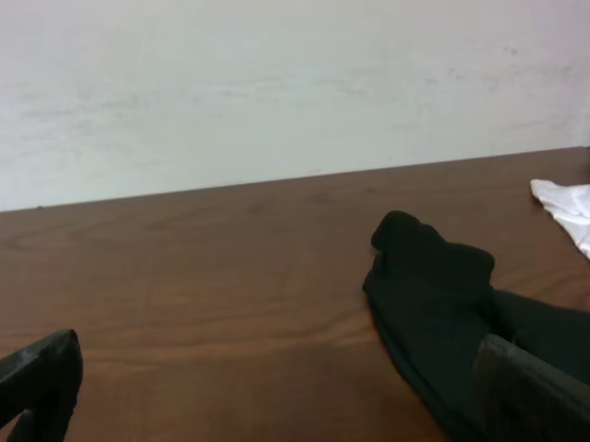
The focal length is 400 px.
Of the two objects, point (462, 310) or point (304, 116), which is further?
point (304, 116)

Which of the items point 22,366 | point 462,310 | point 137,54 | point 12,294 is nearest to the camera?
point 22,366

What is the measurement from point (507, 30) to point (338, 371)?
527mm

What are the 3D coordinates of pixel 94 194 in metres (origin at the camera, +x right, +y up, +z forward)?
(-0.309, 0.041, 0.598)

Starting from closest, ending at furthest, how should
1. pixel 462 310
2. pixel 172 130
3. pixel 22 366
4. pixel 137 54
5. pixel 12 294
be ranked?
pixel 22 366
pixel 462 310
pixel 12 294
pixel 137 54
pixel 172 130

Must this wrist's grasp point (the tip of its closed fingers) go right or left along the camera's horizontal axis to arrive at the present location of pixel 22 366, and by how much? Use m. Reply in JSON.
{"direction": "left", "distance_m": 0.047}

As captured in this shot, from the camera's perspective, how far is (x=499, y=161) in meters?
0.636

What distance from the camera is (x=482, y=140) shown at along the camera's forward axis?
0.639m

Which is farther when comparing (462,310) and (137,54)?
(137,54)

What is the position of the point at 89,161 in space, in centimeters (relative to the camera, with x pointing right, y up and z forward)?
(-30.4, 8.8, 57.3)

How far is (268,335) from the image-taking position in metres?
0.340

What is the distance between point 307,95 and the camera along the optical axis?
568 mm

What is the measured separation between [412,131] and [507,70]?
0.512 ft

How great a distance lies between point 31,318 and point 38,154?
0.950 feet

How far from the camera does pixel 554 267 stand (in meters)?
0.400

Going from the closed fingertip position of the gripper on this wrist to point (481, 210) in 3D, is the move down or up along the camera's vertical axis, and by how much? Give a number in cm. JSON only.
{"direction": "up", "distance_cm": 4.8}

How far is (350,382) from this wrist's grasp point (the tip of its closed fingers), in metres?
0.222

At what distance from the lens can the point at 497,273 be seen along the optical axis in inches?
15.57

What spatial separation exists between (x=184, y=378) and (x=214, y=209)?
285 millimetres

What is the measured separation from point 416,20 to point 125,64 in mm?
392

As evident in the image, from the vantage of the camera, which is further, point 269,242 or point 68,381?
point 269,242

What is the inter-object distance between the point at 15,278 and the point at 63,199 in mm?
192

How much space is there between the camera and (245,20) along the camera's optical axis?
511 millimetres

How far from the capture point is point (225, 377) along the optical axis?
0.997ft

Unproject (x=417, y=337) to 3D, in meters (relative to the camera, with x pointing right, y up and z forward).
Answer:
(0.089, -0.084, 0.294)

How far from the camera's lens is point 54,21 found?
0.483 meters

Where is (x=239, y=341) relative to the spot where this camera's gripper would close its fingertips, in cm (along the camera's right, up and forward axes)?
(-4.3, -6.8, 24.0)
